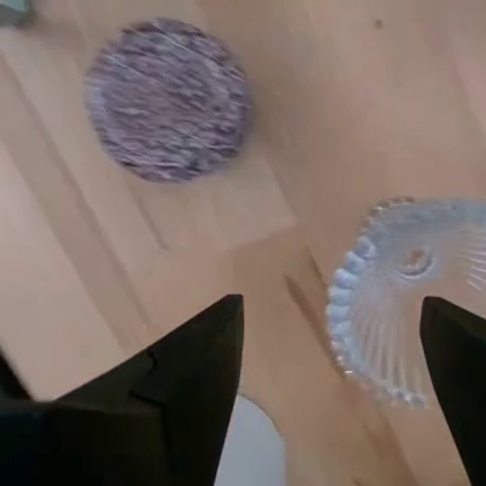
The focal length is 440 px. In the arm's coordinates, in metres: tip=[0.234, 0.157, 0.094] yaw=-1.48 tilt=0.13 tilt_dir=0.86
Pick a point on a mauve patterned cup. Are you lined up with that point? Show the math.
Mauve patterned cup: at (168, 81)
Spot straight below the gripper: (338, 225)
Error right in the picture ~ -0.065 m
Error up in the picture ~ 0.062 m
Picture right, in the arm's axes = (cos(yaw), sin(yaw)) = (cos(-1.48), sin(-1.48)) = (0.091, -0.996)
Picture up, in the arm's axes = (-sin(yaw), cos(yaw)) = (0.996, 0.091)
Move = error right * picture right + error up * picture up = -0.065 * (0.091, -0.996) + 0.062 * (0.996, 0.091) = (0.056, 0.070) m
Target = tip + move = (0.234, 0.157) + (0.056, 0.070) = (0.290, 0.227) m
Distance to move = sqrt(0.056**2 + 0.070**2) = 0.090 m
Lined up (within 0.02 m)? 0.090 >= 0.02, so no
